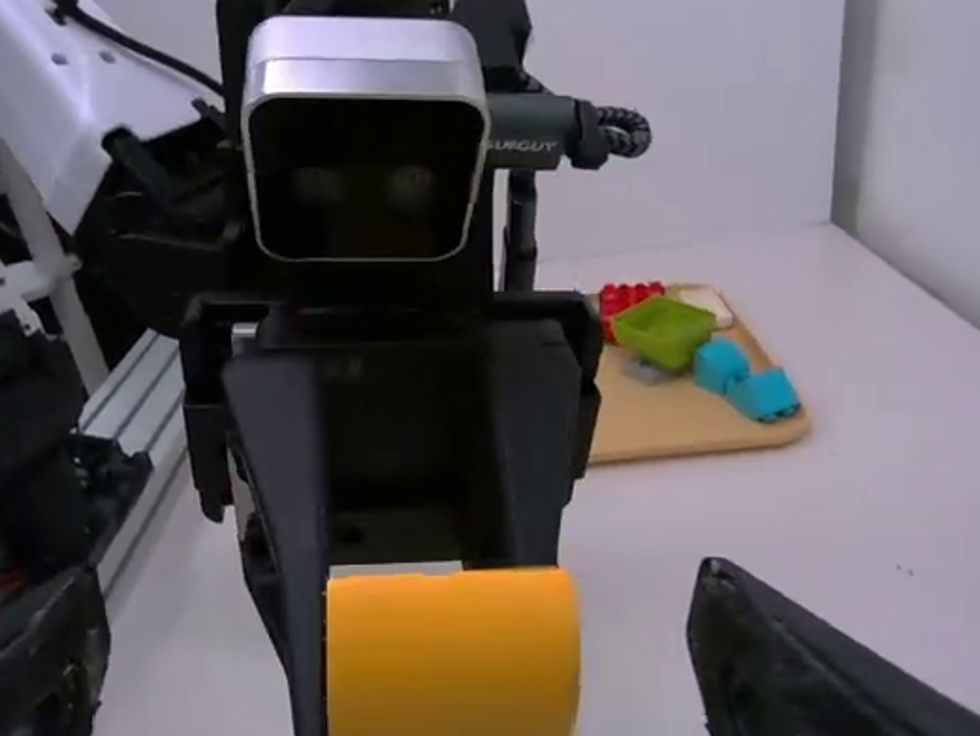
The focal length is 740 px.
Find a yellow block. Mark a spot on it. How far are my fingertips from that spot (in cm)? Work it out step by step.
Where the fingertips would meet: pixel (400, 603), depth ≈ 9.5 cm
Yellow block: pixel (444, 663), depth ≈ 8.8 cm
Forward = object depth − fingertip depth = 8.8 − 9.5 = -0.7 cm
Right of the fingertips ≈ 0.5 cm
Down from the fingertips ≈ 0.5 cm
Distance = √(forward² + right² + down²) = √((-0.7)² + 0.5² + 0.5²) = 1.0 cm
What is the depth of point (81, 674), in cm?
8.7
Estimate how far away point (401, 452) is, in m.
0.175
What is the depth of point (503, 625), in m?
0.089
